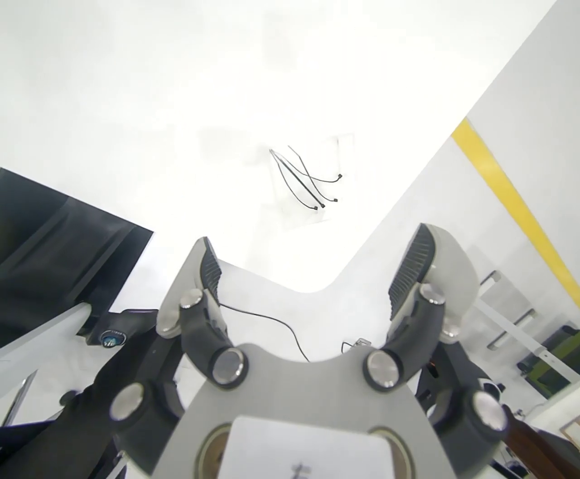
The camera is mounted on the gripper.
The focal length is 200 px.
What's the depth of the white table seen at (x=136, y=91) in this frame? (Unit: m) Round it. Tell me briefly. The range from the camera to the white table seen at (x=136, y=91) is 0.20m.
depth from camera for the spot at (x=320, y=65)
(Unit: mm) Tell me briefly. The spot at (x=320, y=65) lies at roughly 218mm from the camera.
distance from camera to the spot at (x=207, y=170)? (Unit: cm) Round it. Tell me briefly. The camera is separated from the spot at (x=207, y=170) by 23cm.
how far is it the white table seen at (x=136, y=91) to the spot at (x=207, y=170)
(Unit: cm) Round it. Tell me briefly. The distance of the white table seen at (x=136, y=91) from the spot at (x=207, y=170) is about 9cm.
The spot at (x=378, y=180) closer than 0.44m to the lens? Yes.
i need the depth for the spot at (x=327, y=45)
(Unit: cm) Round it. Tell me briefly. The distance between the lens and the spot at (x=327, y=45) is 21cm.
